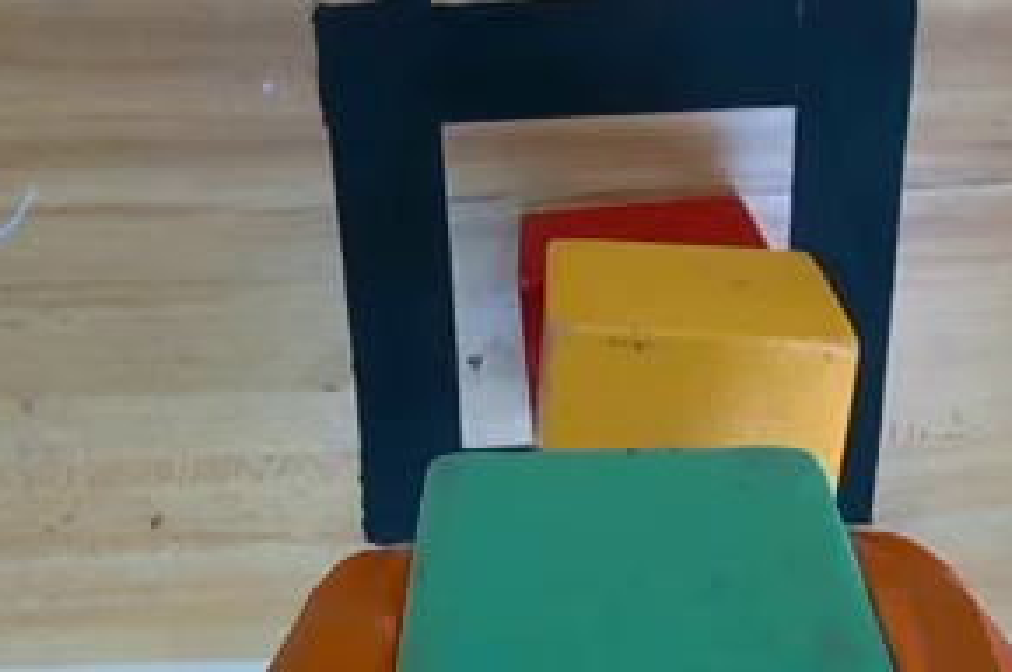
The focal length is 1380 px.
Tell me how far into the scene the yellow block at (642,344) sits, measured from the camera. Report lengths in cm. 17.7
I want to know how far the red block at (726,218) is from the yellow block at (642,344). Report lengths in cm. 7.6
